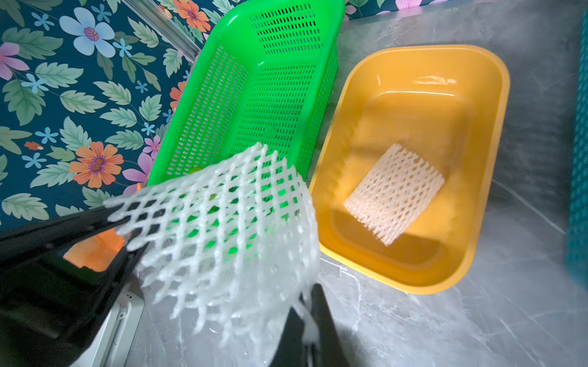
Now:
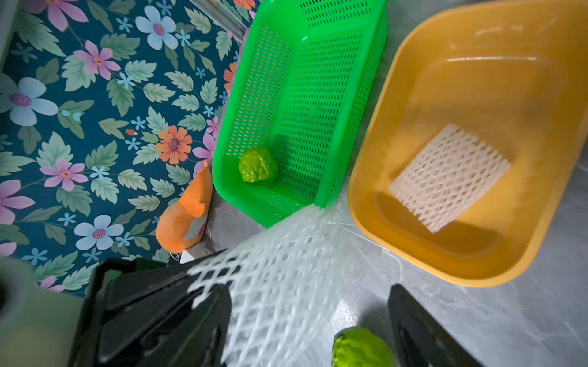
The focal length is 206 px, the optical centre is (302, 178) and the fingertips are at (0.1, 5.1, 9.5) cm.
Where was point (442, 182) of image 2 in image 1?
[391, 196]
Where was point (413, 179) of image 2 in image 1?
[366, 194]
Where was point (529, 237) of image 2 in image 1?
[466, 243]
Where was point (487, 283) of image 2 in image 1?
[436, 289]
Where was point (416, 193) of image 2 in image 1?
[370, 207]
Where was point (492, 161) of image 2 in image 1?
[430, 176]
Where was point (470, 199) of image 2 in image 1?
[416, 211]
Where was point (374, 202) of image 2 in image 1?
[330, 220]
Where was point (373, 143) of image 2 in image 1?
[327, 162]
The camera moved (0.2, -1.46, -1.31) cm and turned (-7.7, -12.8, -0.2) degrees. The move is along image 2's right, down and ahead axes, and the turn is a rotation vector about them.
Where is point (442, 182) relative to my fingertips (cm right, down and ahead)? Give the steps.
Same point in image 1: (391, 196)
Lens distortion: small, but non-square pixels can throw off triangulation
Estimated depth ≈ 22.3 cm
Right of the camera ≈ 15.0 cm
Down from the camera ≈ 0.4 cm
Offset = (right, down, depth) - fingertips = (15.0, 0.4, 22.3) - (0.1, 5.1, 9.5) = (14.9, -4.7, 12.8) cm
Between the fingers? no
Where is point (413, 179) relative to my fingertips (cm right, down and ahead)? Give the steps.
Same point in image 1: (366, 194)
Lens distortion: small, but non-square pixels can throw off triangulation
Estimated depth ≈ 24.1 cm
Right of the camera ≈ 12.8 cm
Down from the camera ≈ 0.1 cm
Offset = (right, down, depth) - fingertips = (12.8, 0.1, 24.1) - (0.1, 5.1, 9.5) = (12.7, -5.0, 14.6) cm
Between the fingers? no
